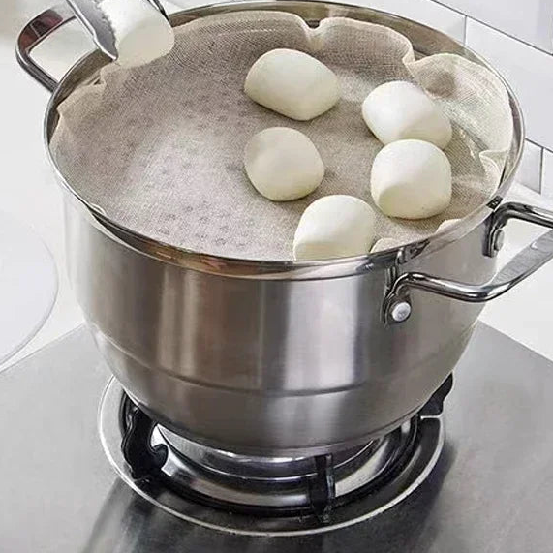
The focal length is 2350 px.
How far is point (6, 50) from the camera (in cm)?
201.2
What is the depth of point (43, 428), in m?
1.554
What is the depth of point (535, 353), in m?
1.613
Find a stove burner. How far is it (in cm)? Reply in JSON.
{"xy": [268, 478], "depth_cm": 150.6}
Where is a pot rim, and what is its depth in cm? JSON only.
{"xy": [291, 266], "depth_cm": 129.3}
